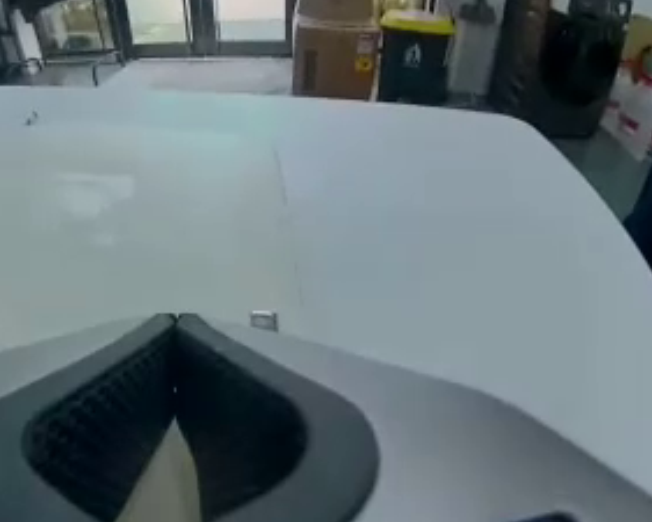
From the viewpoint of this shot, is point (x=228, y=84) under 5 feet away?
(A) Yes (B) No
B
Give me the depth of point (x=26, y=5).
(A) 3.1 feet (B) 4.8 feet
B
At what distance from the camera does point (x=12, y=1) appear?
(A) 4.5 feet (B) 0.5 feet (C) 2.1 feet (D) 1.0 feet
A
